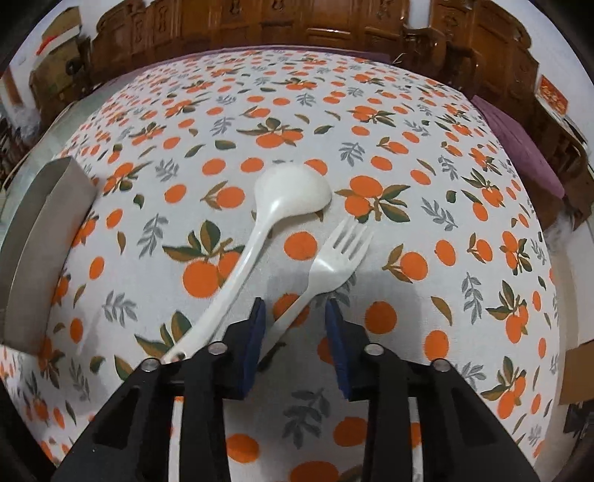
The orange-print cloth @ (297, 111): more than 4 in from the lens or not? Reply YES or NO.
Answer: YES
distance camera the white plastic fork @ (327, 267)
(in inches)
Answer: 5.4 in
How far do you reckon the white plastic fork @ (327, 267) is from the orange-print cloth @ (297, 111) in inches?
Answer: 7.4 in
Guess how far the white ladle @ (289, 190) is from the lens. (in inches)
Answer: 5.6 in
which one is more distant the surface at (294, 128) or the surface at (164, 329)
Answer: the surface at (294, 128)
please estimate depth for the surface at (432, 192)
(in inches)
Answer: 6.8 in
